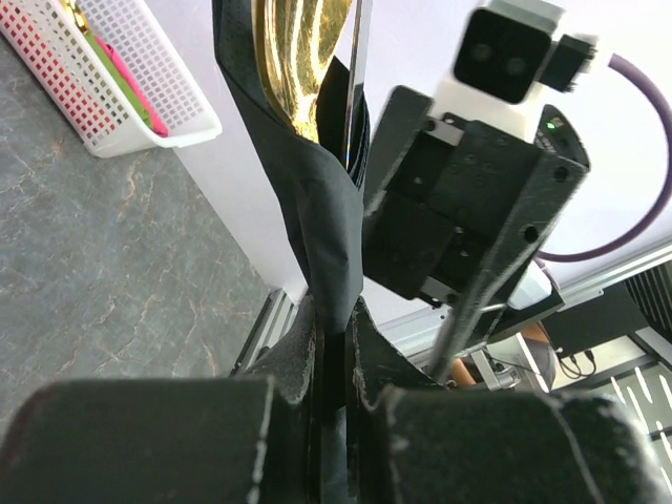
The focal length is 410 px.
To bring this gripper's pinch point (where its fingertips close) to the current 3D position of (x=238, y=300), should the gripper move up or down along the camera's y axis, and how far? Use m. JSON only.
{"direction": "down", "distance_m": 0.064}

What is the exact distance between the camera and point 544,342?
1.02 m

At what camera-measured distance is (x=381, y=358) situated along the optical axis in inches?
3.57

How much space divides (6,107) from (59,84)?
2.75 inches

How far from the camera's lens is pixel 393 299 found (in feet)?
3.00

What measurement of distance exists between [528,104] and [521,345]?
36.73 inches

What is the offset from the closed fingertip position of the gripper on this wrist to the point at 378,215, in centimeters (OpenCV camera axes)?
(2.1, -3.9, 7.6)

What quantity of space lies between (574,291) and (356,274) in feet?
2.96

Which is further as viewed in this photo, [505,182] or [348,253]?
[505,182]

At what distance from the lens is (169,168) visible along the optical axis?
713 millimetres

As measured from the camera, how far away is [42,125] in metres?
0.49

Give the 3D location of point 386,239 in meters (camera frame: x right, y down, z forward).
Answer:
(0.024, -0.007, 0.226)

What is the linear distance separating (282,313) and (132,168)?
39.3 cm

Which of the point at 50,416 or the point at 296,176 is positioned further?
the point at 296,176

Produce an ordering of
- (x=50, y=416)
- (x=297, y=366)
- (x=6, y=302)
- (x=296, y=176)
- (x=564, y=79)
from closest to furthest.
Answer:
(x=50, y=416) → (x=297, y=366) → (x=296, y=176) → (x=564, y=79) → (x=6, y=302)

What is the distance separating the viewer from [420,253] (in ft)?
0.73

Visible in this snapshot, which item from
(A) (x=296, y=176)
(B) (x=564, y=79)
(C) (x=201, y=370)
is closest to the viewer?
(A) (x=296, y=176)

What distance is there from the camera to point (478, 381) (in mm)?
1052

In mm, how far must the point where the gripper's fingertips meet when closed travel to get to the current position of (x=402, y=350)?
823

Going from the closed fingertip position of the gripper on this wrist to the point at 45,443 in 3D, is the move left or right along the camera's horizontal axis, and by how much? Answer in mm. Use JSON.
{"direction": "left", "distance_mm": 21}

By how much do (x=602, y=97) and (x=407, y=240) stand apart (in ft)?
2.27

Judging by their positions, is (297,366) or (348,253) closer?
(297,366)

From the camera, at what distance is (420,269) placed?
0.732ft

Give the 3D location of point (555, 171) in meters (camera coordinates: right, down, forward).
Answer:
(0.099, -0.038, 0.189)

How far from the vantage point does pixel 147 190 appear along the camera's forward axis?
62.3 cm

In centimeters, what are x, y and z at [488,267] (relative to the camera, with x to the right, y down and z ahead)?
(6.3, 0.6, 17.6)

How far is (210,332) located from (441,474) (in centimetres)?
61.2
